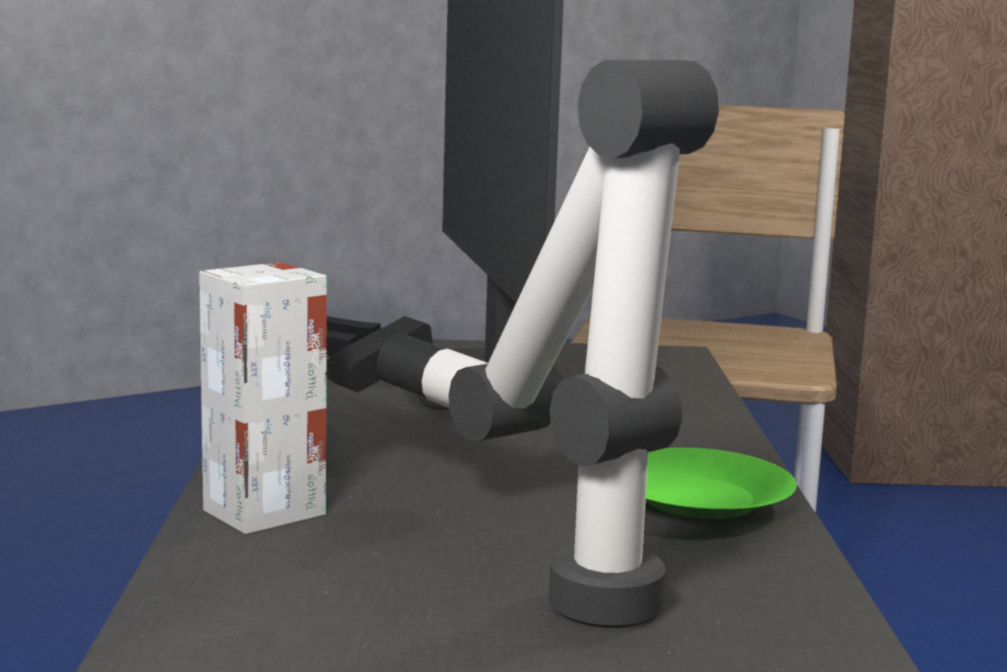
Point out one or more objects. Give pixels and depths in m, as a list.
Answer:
- box (263, 394): 1.112 m
- monitor (501, 145): 1.469 m

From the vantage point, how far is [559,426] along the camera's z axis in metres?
0.981

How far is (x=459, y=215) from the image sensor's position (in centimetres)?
170.9

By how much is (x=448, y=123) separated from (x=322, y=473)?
2.354 ft

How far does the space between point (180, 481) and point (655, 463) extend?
1.953 m

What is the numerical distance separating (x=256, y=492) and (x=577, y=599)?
11.39 inches

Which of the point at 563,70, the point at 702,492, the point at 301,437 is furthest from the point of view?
the point at 563,70

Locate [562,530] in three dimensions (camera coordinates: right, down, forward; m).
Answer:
(0.048, 0.157, 1.157)

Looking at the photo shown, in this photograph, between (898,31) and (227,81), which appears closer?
(898,31)

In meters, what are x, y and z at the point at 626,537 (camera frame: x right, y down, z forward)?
(0.084, 0.137, 0.982)

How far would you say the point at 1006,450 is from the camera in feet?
10.388

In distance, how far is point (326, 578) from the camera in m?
1.048

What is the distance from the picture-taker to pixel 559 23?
125.2cm

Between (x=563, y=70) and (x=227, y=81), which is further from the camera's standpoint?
(x=563, y=70)

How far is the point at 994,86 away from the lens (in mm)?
2982

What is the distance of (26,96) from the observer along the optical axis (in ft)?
11.109

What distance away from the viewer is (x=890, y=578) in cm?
266.0

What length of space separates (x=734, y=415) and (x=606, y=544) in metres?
0.545
